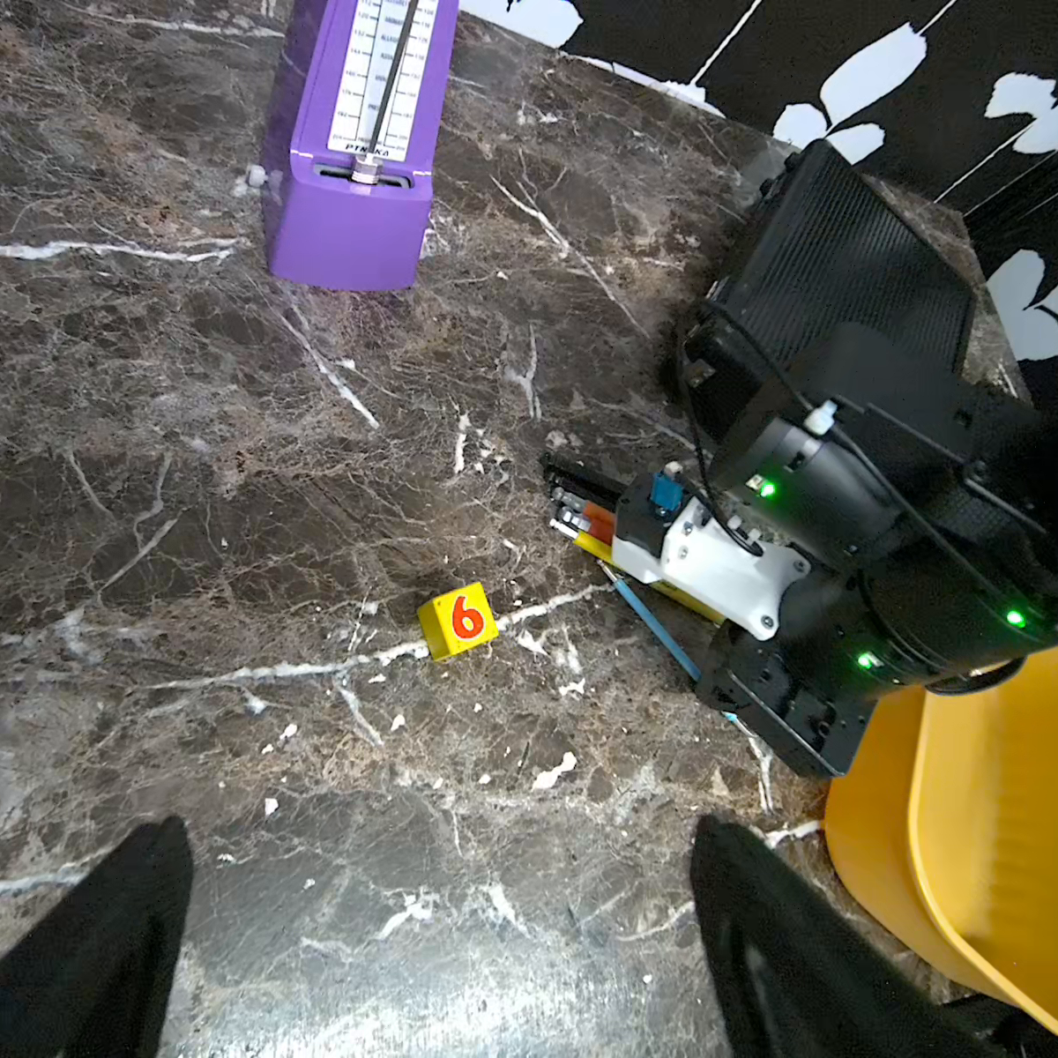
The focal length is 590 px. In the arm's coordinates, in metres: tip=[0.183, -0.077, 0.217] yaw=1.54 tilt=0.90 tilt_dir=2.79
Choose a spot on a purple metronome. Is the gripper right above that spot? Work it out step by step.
Purple metronome: at (366, 56)
Going straight down, the gripper lands at: (293, 795)
Gap right in the image ≈ -0.008 m (measured parallel to the ground, though from here the point appears right of the landing spot)
Gap up in the image ≈ 0.294 m
Image right, in the arm's axes = (cos(yaw), sin(yaw)) = (cos(1.54), sin(1.54)) = (0.031, 1.000)
Image up, in the arm's axes = (-sin(yaw), cos(yaw)) = (-1.000, 0.031)
Move = gap right · image right + gap up · image up = -0.008 · (0.031, 1.000) + 0.294 · (-1.000, 0.031) = (-0.294, 0.001) m
New position = tip + move = (0.183, -0.077) + (-0.294, 0.001) = (-0.111, -0.076) m
Length of the move = √((-0.294)² + 0.001²) = 0.294 m
Lined up (within 0.02 m)? 0.294 ≥ 0.02, so no
